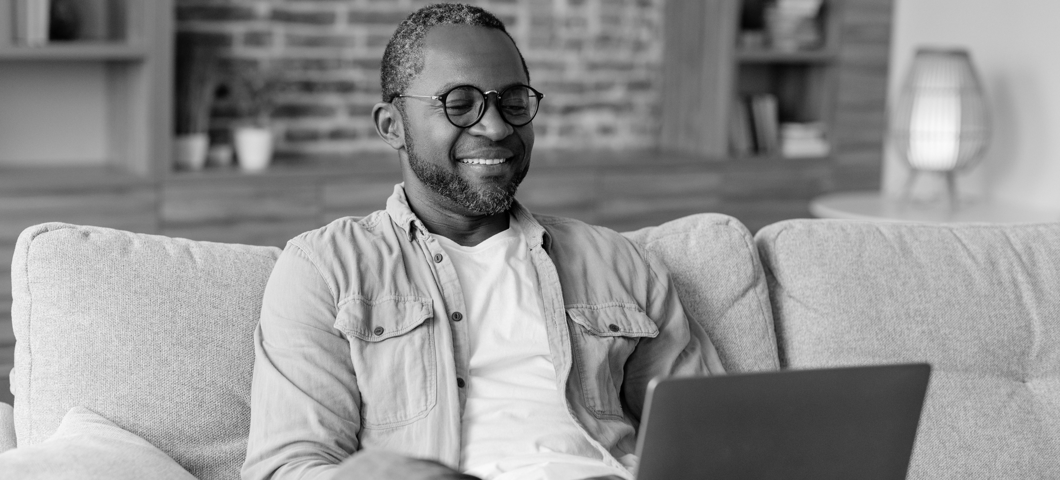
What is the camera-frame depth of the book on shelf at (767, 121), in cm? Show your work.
Opposite edges: (763, 93), (767, 156)
Actual size across the line of sight ≈ 24.0 cm
Size in pixels = sqrt((767 - 763)^2 + (156 - 93)^2) = 63 px
Focal length ≈ 1060 px
Distance = focal length * actual size / size in pixels = 1060 * 24.0 / 63 = 403.8 cm
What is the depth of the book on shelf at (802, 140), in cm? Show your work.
Opposite edges: (781, 145), (829, 145)
Actual size across the line of sight ≈ 18.7 cm
Size in pixels = 829 - 781 = 48 px
Distance = focal length * actual size / size in pixels = 1060 * 18.7 / 48 = 413.0 cm
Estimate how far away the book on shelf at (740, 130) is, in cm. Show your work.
Opposite edges: (740, 96), (741, 157)
Actual size across the line of sight ≈ 23.2 cm
Size in pixels = sqrt((741 - 740)^2 + (157 - 96)^2) = 61 px
Distance = focal length * actual size / size in pixels = 1060 * 23.2 / 61 = 403.1 cm
